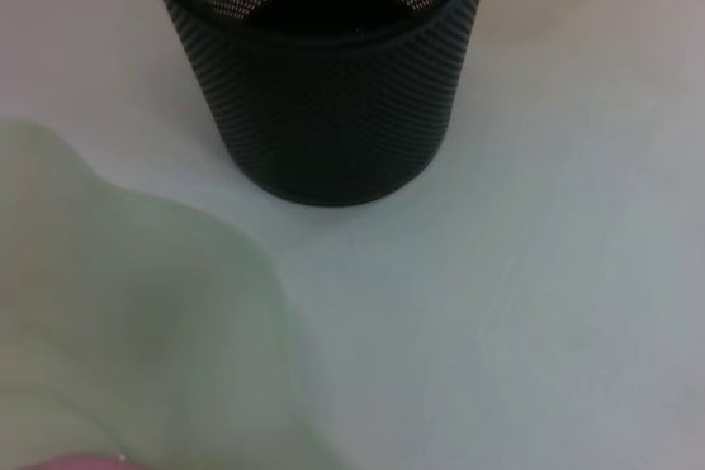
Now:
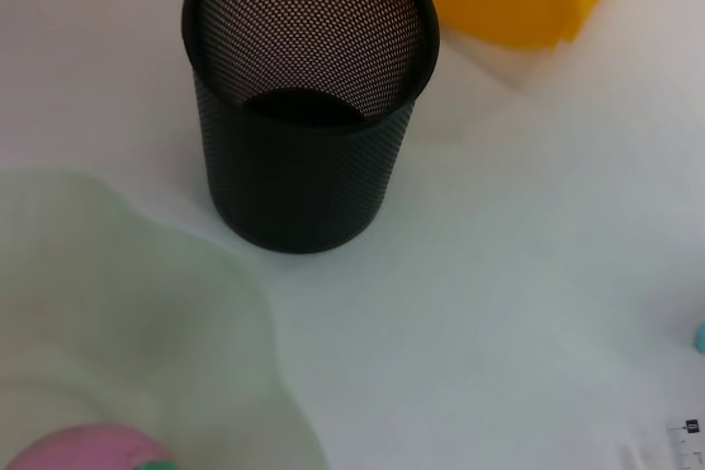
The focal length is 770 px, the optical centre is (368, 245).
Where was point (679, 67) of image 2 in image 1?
out of view
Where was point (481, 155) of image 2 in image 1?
[581, 52]
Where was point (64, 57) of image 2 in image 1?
out of view
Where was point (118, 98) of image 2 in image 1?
[99, 15]
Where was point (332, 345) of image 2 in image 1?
[388, 325]
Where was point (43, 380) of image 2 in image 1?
[23, 388]
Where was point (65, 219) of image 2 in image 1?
[12, 185]
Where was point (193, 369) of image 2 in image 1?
[201, 372]
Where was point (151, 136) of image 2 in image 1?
[142, 61]
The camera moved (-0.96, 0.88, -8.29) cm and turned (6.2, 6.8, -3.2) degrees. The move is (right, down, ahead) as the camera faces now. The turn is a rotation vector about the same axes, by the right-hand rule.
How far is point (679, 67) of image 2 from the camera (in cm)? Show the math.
Match in image 1: out of view, so can't triangulate
Depth by eye ≈ 39.2 cm
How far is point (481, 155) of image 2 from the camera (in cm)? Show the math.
Match in image 1: (581, 52)
Lens distortion: small
With the camera's turn undone = (581, 52) rotated by (-6.2, -6.8, 3.2) degrees = (490, 151)
Parallax in x = 490 − 481 = 9 px, too small to triangulate
Depth by eye ≈ 35.9 cm
